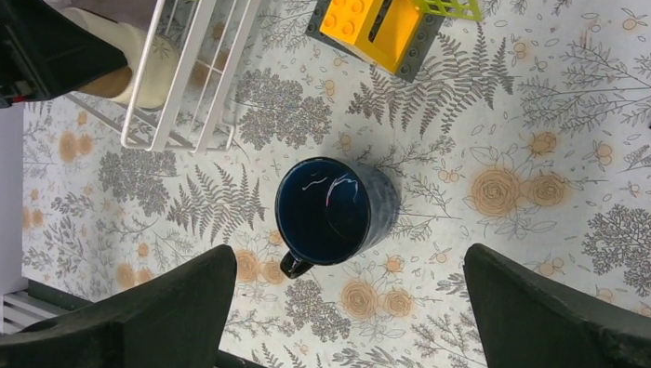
Looking at this photo, what's the depth of the spot at (460, 284)?
0.359 m
need distance the spot at (393, 207) to the spot at (558, 140)
0.149 m
What depth would a depth sensor at the camera report for the spot at (89, 29)?
0.352 m
For the log: distance between the spot at (271, 192) and the spot at (565, 246)?
0.298 m
